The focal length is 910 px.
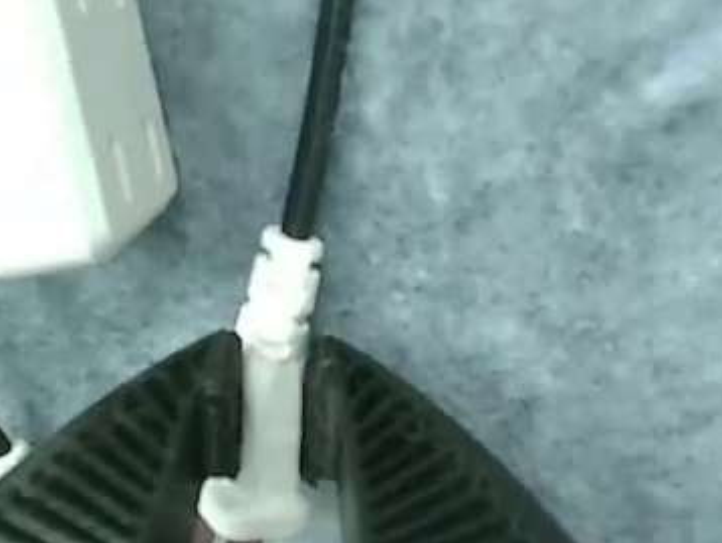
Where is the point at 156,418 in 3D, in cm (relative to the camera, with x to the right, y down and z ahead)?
(-2.4, 1.7, 10.6)

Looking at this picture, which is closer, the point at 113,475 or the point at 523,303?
the point at 113,475

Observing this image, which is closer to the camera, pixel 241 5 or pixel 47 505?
pixel 47 505

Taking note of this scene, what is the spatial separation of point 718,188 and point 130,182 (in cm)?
7.3

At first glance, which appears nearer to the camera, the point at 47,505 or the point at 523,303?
the point at 47,505

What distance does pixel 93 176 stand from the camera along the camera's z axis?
0.322ft

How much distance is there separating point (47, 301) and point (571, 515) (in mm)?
83

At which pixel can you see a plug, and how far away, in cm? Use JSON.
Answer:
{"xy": [277, 451], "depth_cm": 11.9}

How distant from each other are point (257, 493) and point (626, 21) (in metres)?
0.075

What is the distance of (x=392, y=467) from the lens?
0.334 ft

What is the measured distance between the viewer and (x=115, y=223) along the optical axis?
0.334ft

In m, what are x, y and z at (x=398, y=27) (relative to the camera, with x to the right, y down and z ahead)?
(0.005, -0.031, 0.112)

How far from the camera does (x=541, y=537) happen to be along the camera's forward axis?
0.302 feet

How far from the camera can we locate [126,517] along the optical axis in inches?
3.61

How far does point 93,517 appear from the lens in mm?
91

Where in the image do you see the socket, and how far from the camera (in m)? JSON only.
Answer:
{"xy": [11, 39], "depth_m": 0.091}

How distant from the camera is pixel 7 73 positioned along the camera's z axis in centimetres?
9.1

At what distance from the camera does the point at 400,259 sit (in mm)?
125

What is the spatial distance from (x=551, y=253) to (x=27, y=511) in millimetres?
71
